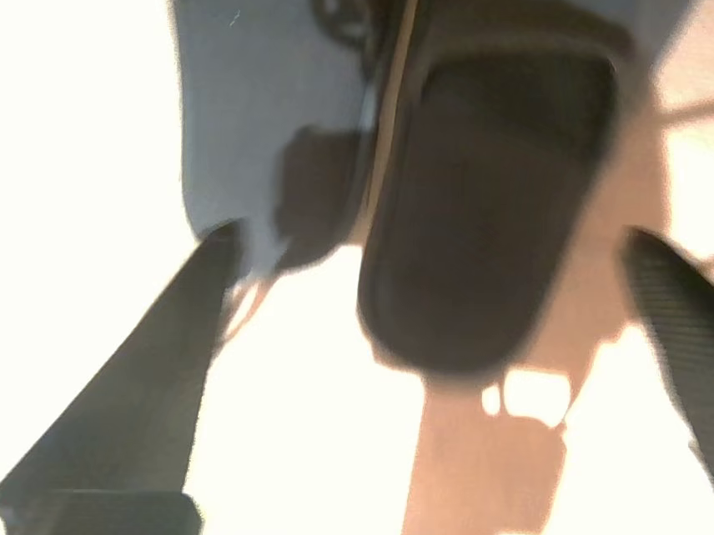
Q: Tell me how far into the scene pixel (21, 429) sits, measured from the camera.
A. 25.6 cm
B. 47.0 cm
A: A. 25.6 cm
Q: Please determine how far apart pixel (552, 518) and pixel (21, 429) are.
A. 52.0 cm
B. 24.9 cm
A: B. 24.9 cm
Q: Let me know the depth of pixel (552, 518).
A. 8.2 cm
B. 24.9 cm
C. 4.7 cm
D. 14.3 cm
A: B. 24.9 cm
Q: Please report the distance between the lens and pixel (401, 420).
A. 23.7 cm
B. 93.9 cm
C. 11.9 cm
D. 47.2 cm
A: A. 23.7 cm
Q: How far away does pixel (419, 369) sit from the point where this was shot?
A. 76.0 cm
B. 12.5 cm
C. 22.8 cm
D. 41.6 cm
A: C. 22.8 cm
Q: Give me the depth of pixel (496, 398).
A. 23.0 cm
B. 11.3 cm
C. 5.6 cm
A: A. 23.0 cm
Q: How far into the scene is pixel (88, 338), counting from the camera?
A. 5.0 cm
B. 51.4 cm
C. 23.7 cm
D. 10.9 cm
A: C. 23.7 cm
Q: Quick one: depth of pixel (434, 395)?
A. 23.2 cm
B. 4.9 cm
C. 10.7 cm
D. 2.3 cm
A: A. 23.2 cm
